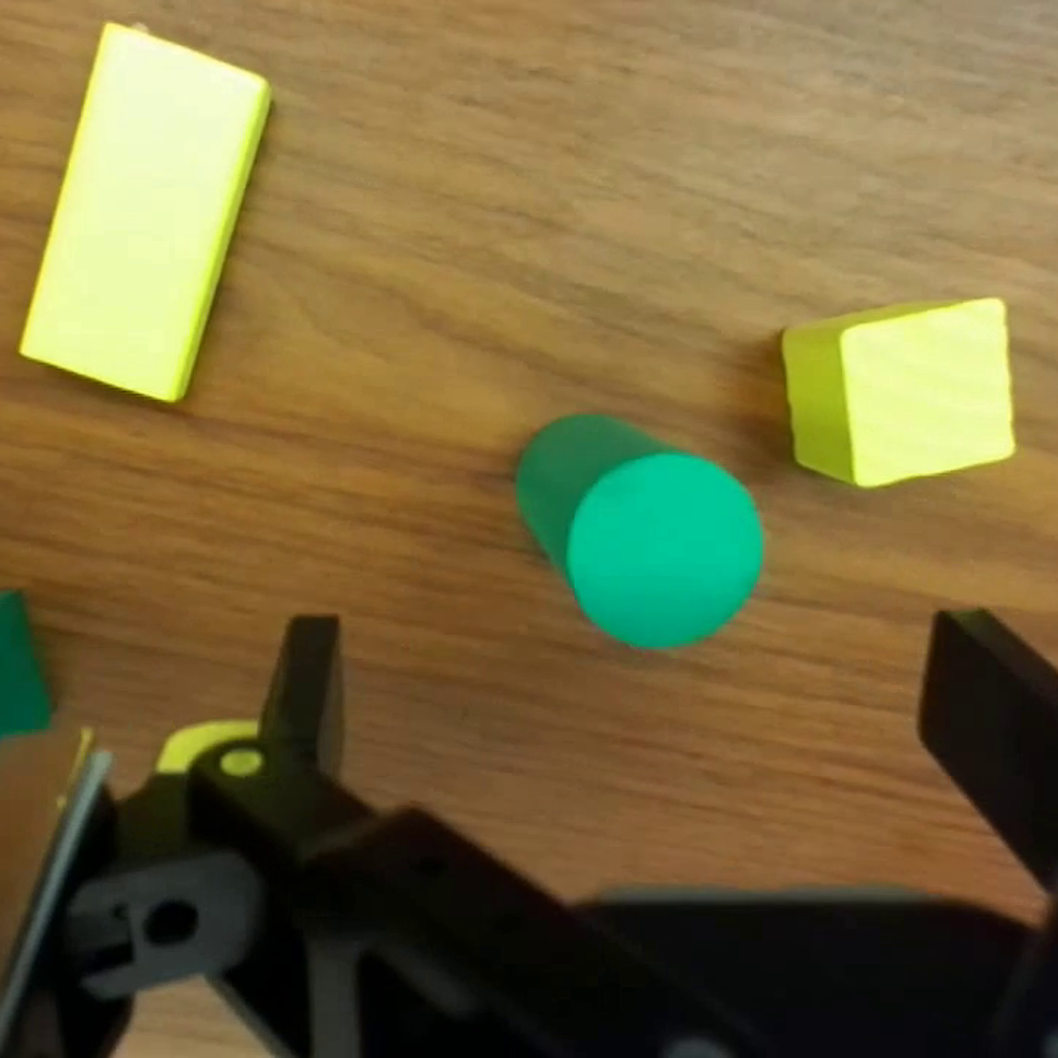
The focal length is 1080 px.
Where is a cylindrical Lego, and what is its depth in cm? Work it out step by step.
Position in the image: (637, 509)
Opposite edges: (592, 621), (671, 449)
Size in pixels = sqrt((671 - 592)^2 + (621 - 449)^2) = 189 px
Physical size ≈ 2.9 cm
Depth = focal length * physical size / size in pixels = 1080 * 2.9 / 189 = 16.6 cm
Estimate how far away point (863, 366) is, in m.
0.188
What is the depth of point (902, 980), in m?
0.086
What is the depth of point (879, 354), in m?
0.188
